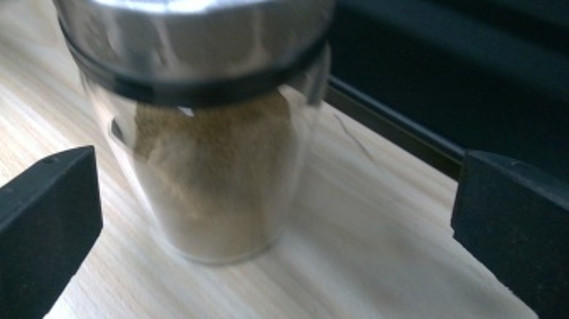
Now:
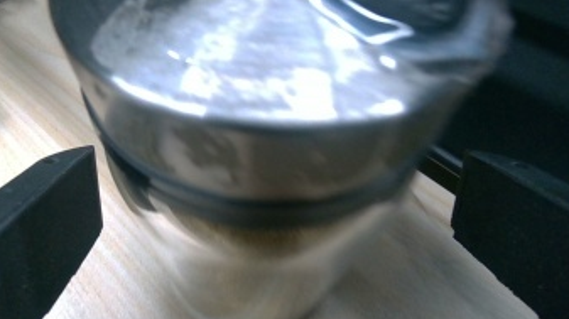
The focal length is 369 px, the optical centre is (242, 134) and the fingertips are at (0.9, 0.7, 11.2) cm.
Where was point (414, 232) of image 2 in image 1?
[363, 180]
